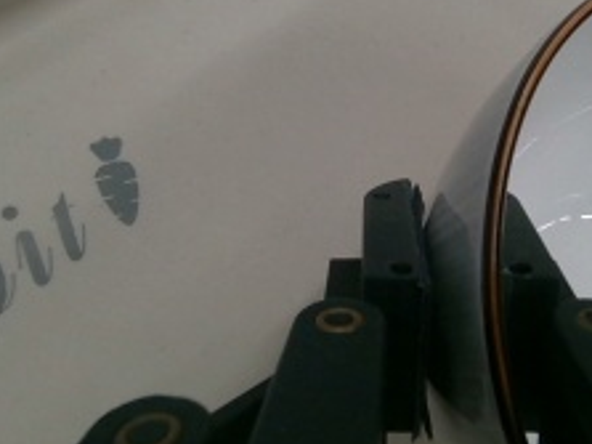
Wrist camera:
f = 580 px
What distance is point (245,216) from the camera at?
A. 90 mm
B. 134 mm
B
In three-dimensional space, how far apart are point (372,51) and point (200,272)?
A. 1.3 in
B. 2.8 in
B
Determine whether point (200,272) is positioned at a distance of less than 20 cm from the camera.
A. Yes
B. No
A
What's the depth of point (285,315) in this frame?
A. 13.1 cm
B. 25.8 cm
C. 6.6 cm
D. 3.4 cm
A
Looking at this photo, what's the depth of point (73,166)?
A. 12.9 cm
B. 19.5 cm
A
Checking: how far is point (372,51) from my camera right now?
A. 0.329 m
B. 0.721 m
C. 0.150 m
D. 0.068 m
C
